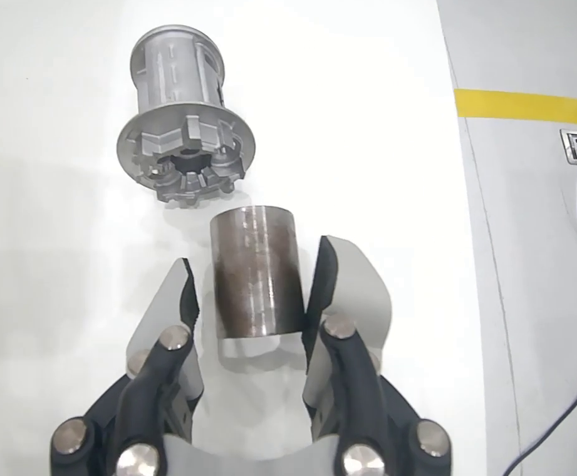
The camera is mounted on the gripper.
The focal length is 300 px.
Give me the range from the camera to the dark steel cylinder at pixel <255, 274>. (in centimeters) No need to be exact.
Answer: 11 centimeters.
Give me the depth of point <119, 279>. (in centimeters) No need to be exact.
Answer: That's 15 centimeters.
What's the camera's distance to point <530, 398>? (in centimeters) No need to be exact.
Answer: It's 73 centimeters away.
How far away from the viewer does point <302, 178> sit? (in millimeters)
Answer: Approximately 167 millimeters.
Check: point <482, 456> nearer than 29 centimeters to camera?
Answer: Yes.
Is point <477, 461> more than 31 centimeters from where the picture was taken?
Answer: No.
